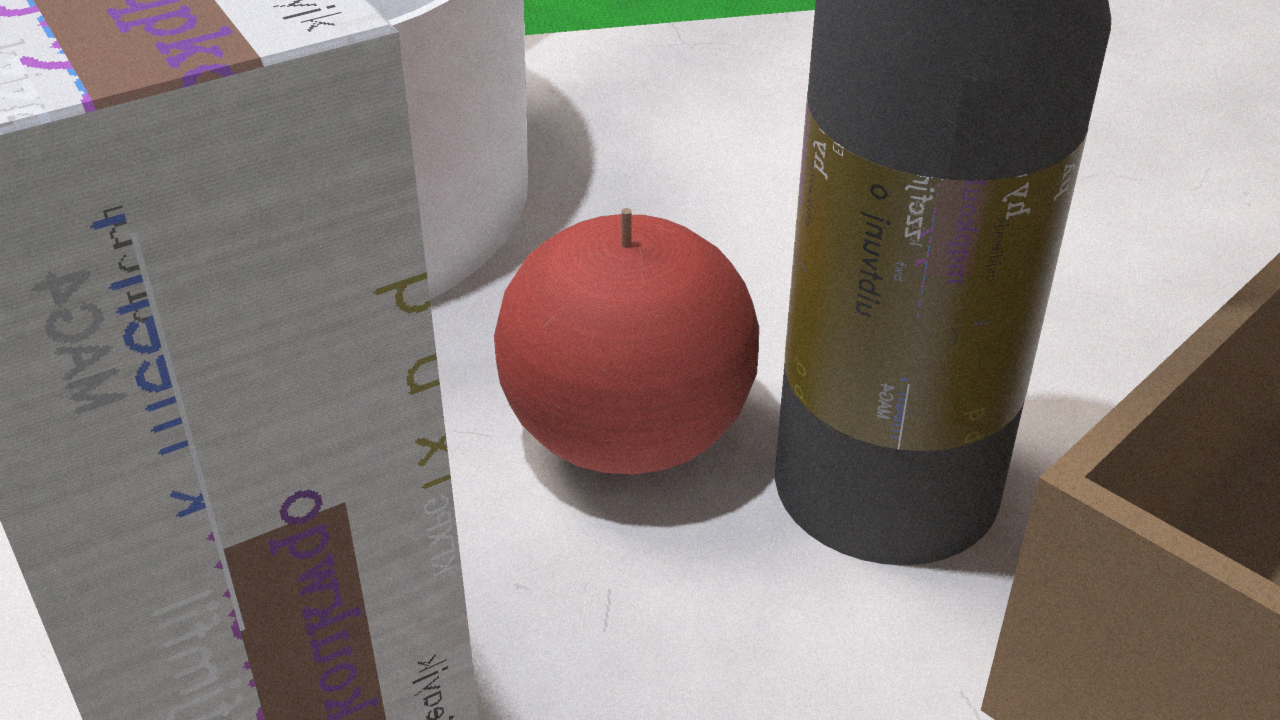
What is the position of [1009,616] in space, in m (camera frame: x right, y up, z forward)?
(0.079, -0.055, 0.308)

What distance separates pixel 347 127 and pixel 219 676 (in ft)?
0.29

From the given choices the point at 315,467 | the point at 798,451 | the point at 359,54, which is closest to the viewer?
the point at 359,54

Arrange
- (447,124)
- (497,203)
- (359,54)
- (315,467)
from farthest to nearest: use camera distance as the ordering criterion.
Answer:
(497,203) > (447,124) > (315,467) > (359,54)

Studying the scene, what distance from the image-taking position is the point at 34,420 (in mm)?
171

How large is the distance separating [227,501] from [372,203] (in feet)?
0.15

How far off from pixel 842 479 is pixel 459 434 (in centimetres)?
11.1

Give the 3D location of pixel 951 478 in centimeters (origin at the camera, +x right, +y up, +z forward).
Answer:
(7.5, -2.8, 34.6)

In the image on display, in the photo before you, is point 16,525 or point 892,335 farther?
point 892,335

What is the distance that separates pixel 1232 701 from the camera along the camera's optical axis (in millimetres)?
274

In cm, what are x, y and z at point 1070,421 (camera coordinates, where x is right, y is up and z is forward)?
(12.1, -1.7, 40.5)

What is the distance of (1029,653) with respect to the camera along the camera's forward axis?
309 mm

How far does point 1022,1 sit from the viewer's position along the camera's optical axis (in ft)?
0.89

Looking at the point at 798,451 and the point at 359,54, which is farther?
the point at 798,451

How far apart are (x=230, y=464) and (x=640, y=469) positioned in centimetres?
18.7

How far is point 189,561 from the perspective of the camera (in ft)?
0.64

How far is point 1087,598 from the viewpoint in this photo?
11.37 inches

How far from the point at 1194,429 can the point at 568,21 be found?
1912 mm

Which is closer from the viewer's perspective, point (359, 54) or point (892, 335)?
point (359, 54)

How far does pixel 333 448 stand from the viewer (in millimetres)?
198

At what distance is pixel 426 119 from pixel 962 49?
0.18 m

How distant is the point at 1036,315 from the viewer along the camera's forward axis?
326 millimetres

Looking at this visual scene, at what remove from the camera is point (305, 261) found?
0.18 m
